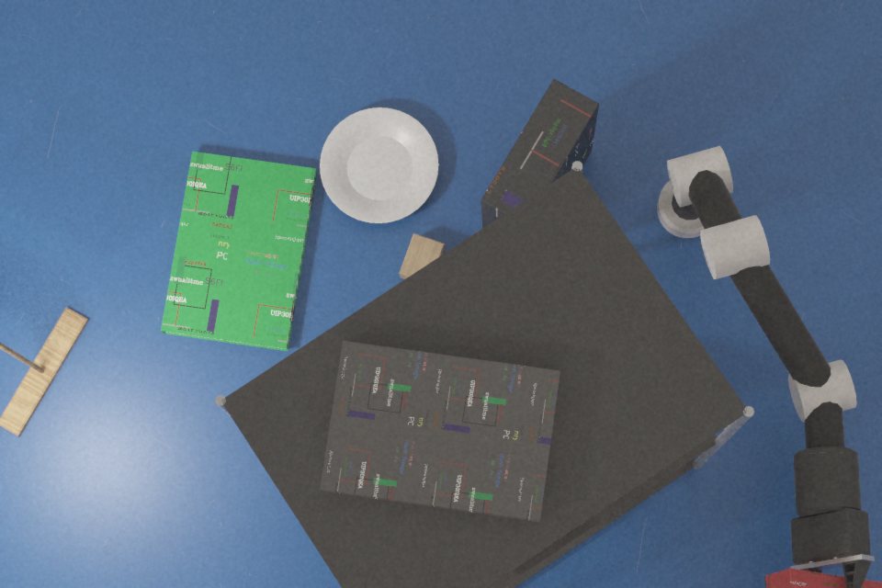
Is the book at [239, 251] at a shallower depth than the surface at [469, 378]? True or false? false
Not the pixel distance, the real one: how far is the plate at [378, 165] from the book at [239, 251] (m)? About 0.20 m apart.
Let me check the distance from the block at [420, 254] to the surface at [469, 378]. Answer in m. Close to 0.56 m.
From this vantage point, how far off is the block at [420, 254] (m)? 2.39 m, roughly.
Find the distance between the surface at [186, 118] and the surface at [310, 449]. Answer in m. roughly 0.73 m
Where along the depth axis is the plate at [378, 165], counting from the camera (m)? It's about 2.44 m away.
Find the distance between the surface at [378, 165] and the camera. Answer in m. Looks like 2.44 m.
